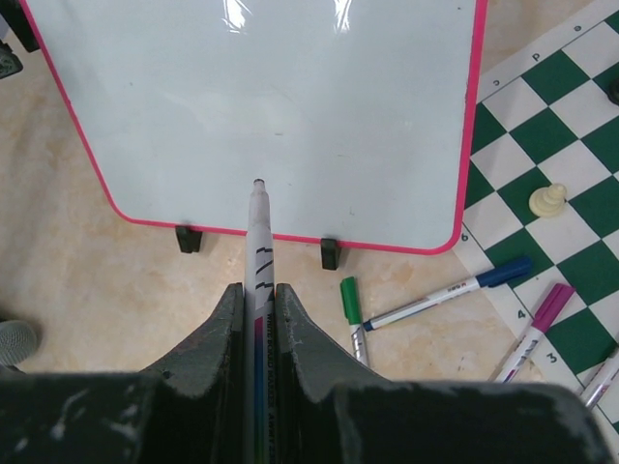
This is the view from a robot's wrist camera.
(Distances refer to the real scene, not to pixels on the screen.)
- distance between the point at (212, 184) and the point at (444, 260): 22 cm
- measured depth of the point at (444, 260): 37 cm
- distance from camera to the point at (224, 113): 33 cm
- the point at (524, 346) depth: 33 cm
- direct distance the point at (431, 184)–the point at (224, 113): 17 cm
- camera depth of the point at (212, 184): 38 cm
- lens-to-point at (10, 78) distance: 58 cm
